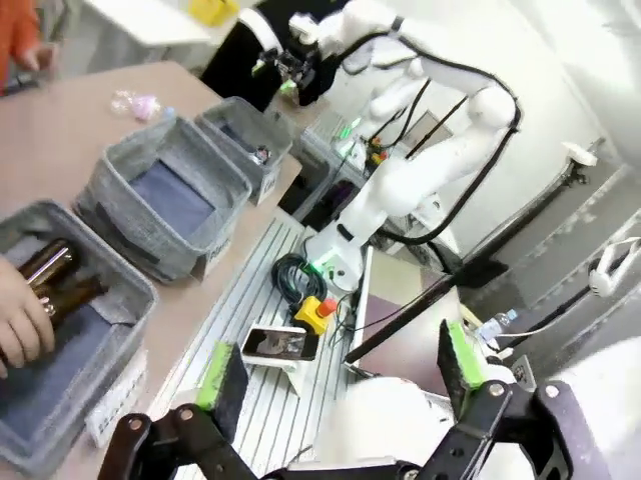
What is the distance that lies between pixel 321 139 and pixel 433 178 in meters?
1.258

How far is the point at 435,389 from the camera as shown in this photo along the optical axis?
0.865m

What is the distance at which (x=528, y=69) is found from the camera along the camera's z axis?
2.772m

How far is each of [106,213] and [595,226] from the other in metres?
3.449

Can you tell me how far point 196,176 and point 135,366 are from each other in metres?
0.462

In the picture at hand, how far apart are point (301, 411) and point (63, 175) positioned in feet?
2.142

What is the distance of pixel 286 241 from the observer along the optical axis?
3.590ft

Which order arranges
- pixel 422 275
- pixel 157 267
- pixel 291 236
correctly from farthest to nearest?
pixel 422 275 → pixel 291 236 → pixel 157 267

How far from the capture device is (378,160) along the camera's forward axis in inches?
89.40

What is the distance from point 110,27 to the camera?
1.665 meters

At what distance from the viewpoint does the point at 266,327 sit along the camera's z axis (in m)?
0.767

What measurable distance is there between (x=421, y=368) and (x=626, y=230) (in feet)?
8.764

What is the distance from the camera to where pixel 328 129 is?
227.3 cm

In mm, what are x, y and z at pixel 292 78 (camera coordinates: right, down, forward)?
(-73, -427, 859)

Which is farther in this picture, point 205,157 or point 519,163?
point 519,163

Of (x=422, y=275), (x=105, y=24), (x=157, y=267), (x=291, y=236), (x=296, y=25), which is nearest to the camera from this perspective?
(x=157, y=267)

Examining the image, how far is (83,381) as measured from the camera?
1.138ft

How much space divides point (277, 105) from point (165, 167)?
1.468 metres

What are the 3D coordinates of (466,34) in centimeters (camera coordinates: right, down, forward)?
(133.4, -195.3, 277.2)

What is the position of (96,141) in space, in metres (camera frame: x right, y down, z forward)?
(-0.447, -0.208, 0.605)

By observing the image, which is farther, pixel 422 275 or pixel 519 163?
pixel 519 163

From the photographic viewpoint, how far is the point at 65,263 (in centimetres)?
37.1

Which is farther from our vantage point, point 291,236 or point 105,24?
point 105,24
